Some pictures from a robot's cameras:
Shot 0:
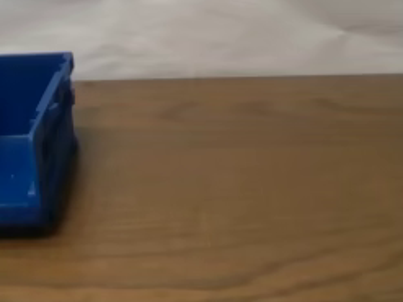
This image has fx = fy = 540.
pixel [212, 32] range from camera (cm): 58.9
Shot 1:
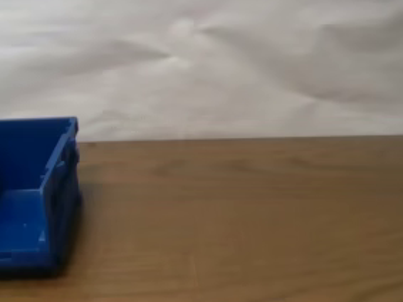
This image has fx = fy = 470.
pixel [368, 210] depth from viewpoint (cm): 46.9
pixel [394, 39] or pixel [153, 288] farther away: pixel [394, 39]
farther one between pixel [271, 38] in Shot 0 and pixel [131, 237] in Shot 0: pixel [271, 38] in Shot 0
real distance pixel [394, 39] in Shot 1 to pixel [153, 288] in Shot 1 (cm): 43.0
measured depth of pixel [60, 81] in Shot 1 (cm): 57.9
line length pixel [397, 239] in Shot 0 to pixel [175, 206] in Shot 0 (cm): 16.3
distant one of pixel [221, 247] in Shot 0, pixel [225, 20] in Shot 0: pixel [225, 20] in Shot 0
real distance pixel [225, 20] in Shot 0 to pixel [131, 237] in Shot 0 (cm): 29.8
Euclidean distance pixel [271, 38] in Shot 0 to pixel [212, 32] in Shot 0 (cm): 6.6
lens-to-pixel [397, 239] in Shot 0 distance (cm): 37.6
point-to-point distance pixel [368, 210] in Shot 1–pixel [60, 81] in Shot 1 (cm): 38.6
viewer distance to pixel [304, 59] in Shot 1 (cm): 58.8
